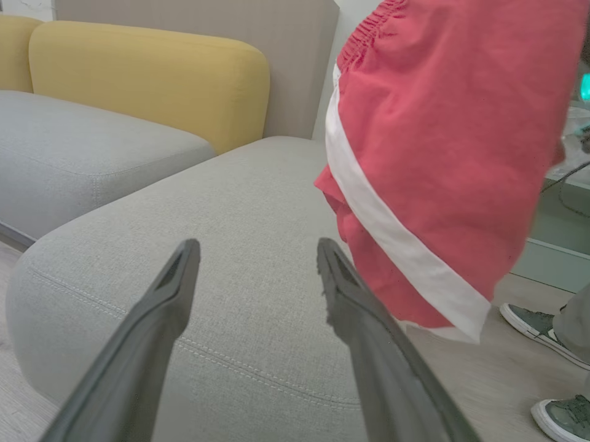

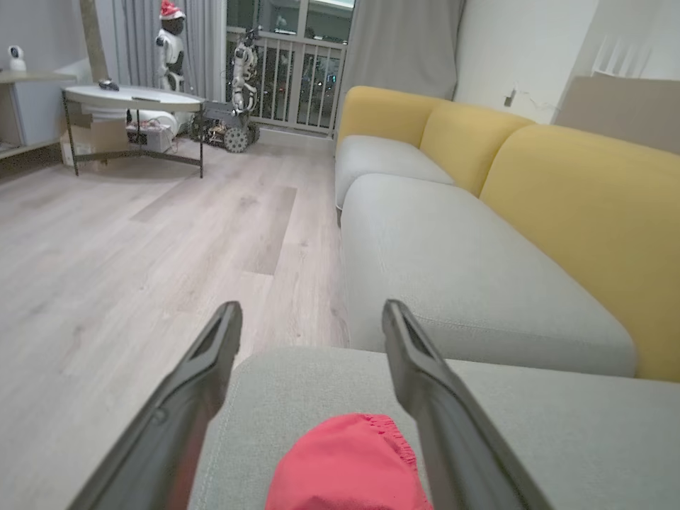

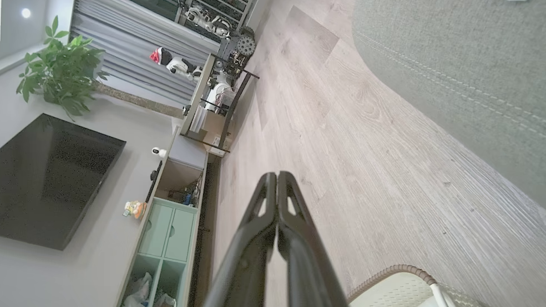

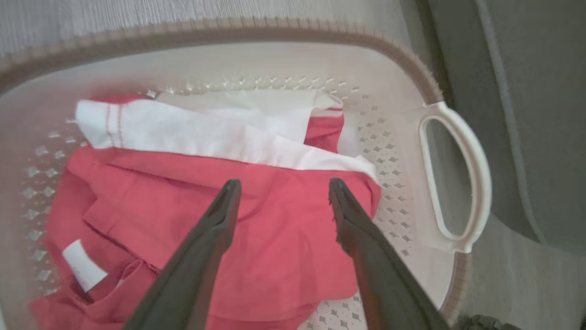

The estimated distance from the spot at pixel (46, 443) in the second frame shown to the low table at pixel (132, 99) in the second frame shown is 1.825 m.
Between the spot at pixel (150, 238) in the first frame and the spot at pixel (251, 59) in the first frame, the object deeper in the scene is the spot at pixel (251, 59) in the first frame.
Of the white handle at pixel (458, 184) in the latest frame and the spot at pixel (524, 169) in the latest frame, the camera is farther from the white handle at pixel (458, 184) in the latest frame.
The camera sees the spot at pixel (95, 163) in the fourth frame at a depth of 0.153 m.
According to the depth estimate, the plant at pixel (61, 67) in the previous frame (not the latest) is 2.610 m from the camera.
